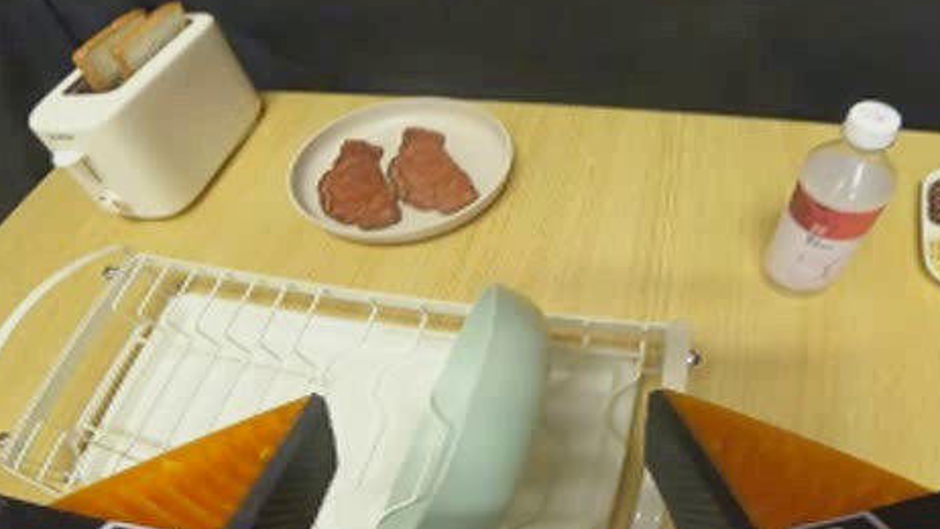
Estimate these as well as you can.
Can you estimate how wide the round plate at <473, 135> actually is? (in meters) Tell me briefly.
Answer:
The width of the round plate at <473, 135> is 0.197 meters.
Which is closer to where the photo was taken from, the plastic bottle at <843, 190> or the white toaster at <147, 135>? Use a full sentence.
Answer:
For the plastic bottle at <843, 190> versus the white toaster at <147, 135>, closer to the camera is the plastic bottle.
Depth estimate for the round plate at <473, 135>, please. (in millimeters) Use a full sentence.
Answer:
The distance from the camera to the round plate at <473, 135> is 584 millimeters.
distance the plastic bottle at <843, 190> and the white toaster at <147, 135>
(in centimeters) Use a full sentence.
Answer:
Measured point to point, the plastic bottle at <843, 190> and the white toaster at <147, 135> are 52.6 centimeters apart.
